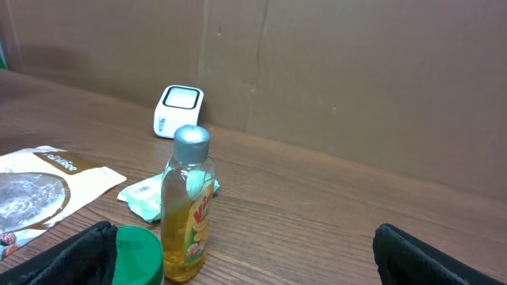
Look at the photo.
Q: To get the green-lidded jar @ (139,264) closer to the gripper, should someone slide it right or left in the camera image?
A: right
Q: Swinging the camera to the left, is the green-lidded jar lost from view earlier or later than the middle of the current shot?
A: later
